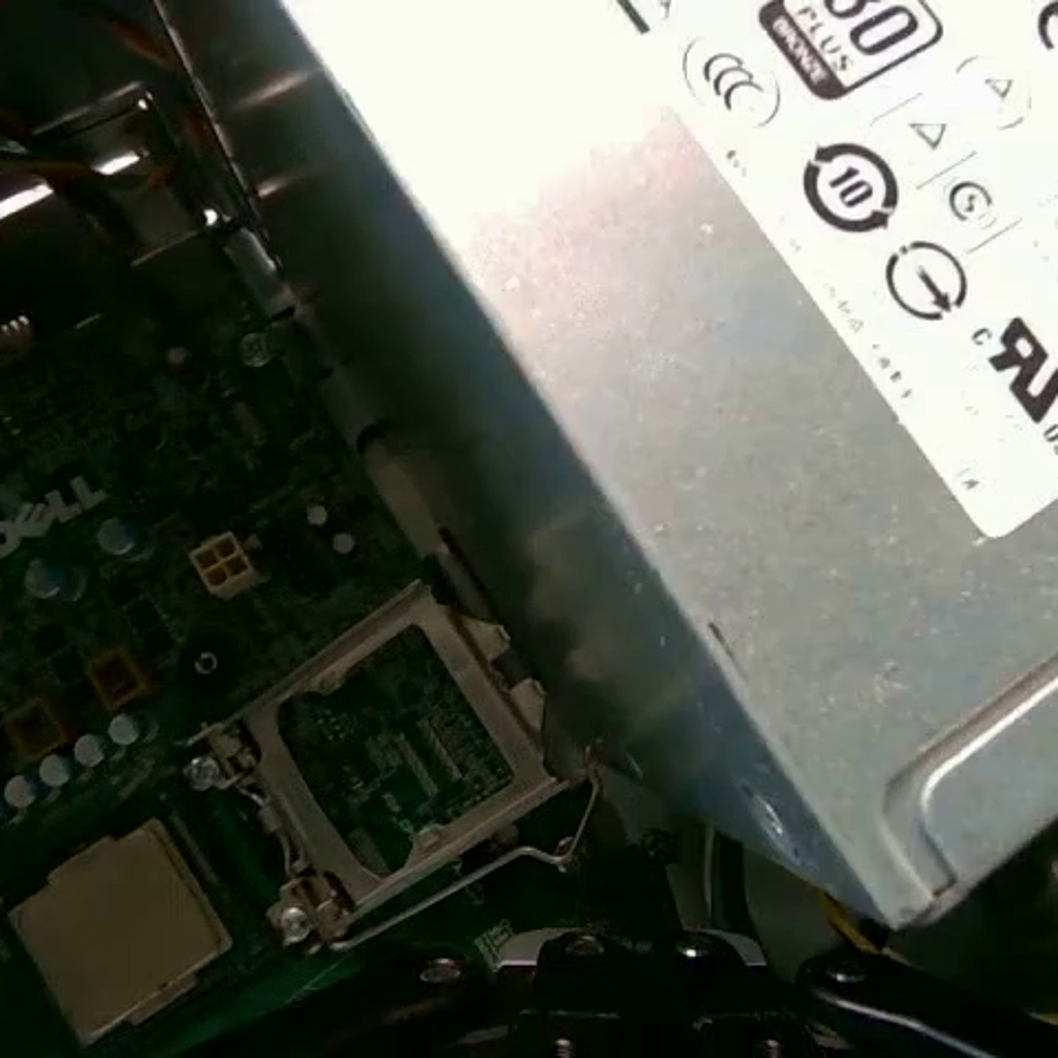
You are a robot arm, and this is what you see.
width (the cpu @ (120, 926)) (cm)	3.3
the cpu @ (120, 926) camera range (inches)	6.7
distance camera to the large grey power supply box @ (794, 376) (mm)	57
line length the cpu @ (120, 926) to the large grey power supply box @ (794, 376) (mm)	174
